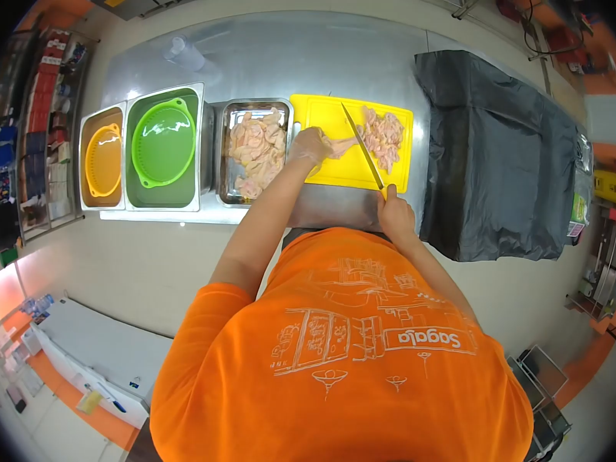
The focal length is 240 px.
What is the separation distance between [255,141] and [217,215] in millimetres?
252

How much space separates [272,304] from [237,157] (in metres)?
0.475

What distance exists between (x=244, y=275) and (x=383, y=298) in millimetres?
239

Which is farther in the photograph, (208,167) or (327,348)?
(208,167)

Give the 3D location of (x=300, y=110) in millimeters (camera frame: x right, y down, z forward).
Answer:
(-22, -327, 582)

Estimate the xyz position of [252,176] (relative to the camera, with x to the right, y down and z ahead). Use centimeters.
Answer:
(-15.1, -14.8, 62.0)

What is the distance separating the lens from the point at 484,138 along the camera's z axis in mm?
451

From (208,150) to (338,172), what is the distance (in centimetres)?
36.4

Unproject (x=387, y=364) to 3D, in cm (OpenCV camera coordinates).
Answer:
(7.5, 12.6, 18.9)

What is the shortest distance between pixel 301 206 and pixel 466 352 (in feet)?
1.854

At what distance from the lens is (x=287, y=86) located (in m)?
0.568

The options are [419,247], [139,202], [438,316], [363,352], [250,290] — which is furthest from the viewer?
[139,202]

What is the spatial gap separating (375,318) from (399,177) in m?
0.477

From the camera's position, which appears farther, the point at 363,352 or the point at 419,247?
the point at 419,247

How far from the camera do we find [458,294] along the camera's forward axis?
410 millimetres

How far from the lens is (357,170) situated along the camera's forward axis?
607 millimetres

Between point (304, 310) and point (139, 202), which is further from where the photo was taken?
point (139, 202)

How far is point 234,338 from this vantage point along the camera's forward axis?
0.218m

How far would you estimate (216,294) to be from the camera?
0.314 meters

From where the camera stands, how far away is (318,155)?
51.6 centimetres

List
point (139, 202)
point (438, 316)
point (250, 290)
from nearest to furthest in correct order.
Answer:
point (438, 316)
point (250, 290)
point (139, 202)

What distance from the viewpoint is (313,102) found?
0.566m

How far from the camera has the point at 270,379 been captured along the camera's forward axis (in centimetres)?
18.0
